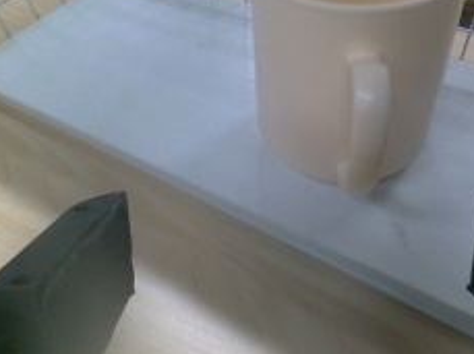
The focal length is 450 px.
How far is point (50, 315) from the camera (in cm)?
6.7
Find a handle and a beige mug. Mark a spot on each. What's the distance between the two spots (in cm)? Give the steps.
Handle: at (359, 168), depth: about 15.8 cm
Beige mug: at (326, 127), depth: about 18.0 cm
Difference across the image: about 1.9 cm
Depth difference = 18.0 - 15.8 = 2.2 cm
Straight-line distance = sqrt(difference across the image^2 + depth difference^2) = sqrt(1.9^2 + 2.2^2) = 2.9 cm
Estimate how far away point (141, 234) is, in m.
0.221
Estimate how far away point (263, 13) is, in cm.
16.3
